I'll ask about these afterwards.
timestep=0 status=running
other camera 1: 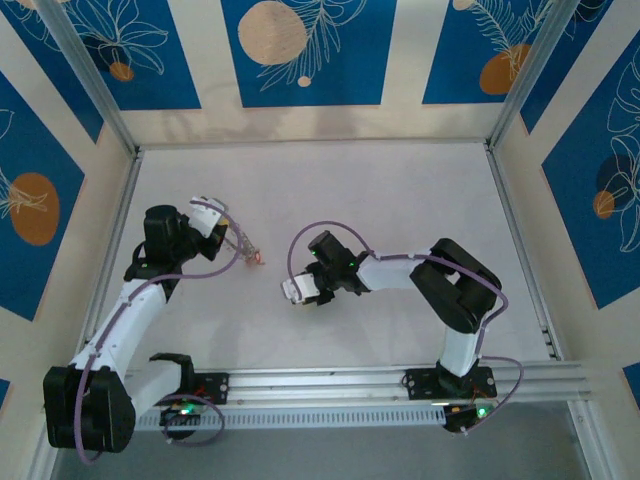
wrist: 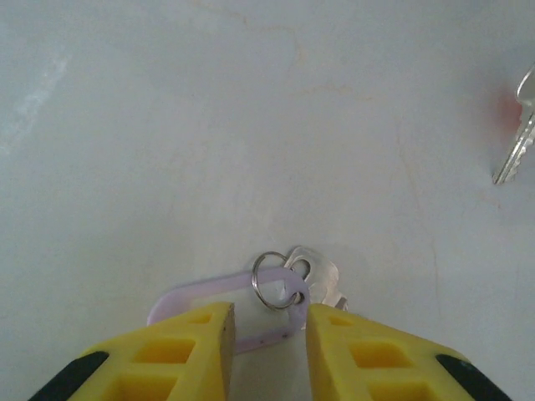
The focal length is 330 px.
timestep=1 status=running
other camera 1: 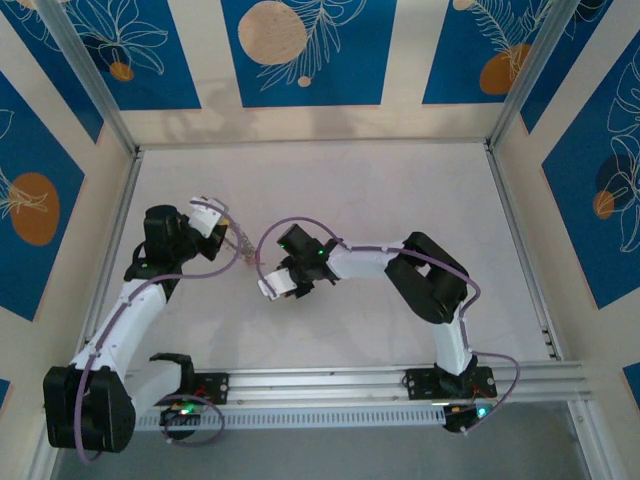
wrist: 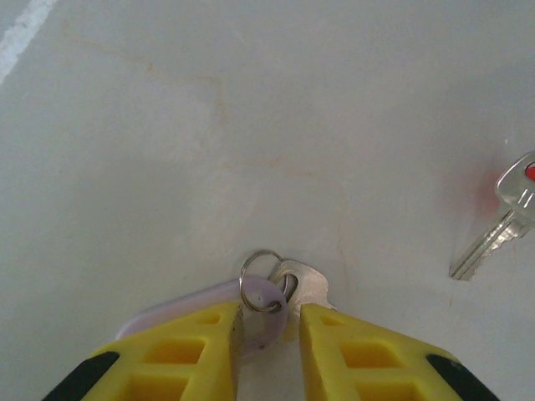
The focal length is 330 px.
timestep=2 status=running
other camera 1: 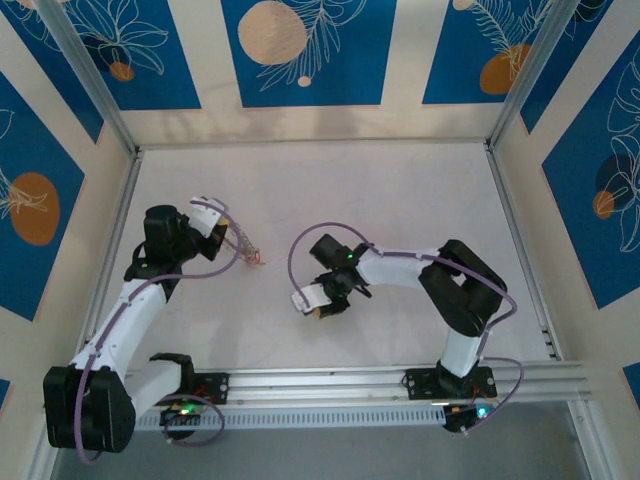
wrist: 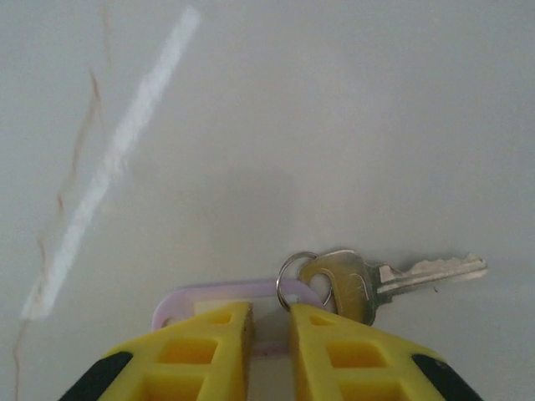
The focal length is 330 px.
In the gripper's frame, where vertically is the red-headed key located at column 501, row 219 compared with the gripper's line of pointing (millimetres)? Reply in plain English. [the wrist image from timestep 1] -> In the wrist view, the vertical jog that puts the tool tip in line with the red-headed key located at column 501, row 219 is 6 mm up.
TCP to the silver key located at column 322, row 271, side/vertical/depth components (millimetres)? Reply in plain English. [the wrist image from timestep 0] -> Relative to the jaws and in their own frame, the silver key located at column 322, row 271 is 18 mm right, 0 mm up and 20 mm forward.
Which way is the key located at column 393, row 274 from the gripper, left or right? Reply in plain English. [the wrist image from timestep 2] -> To center on the key located at column 393, row 274, the arm must translate right.
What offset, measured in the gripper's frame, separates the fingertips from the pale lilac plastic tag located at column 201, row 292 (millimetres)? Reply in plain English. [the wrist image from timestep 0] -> In gripper coordinates, the offset from the fingertips to the pale lilac plastic tag located at column 201, row 292 is 21 mm left, 4 mm up and 5 mm forward.
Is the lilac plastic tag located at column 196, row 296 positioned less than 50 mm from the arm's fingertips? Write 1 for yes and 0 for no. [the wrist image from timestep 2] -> 1
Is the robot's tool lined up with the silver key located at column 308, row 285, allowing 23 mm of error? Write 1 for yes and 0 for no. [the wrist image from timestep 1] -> 1
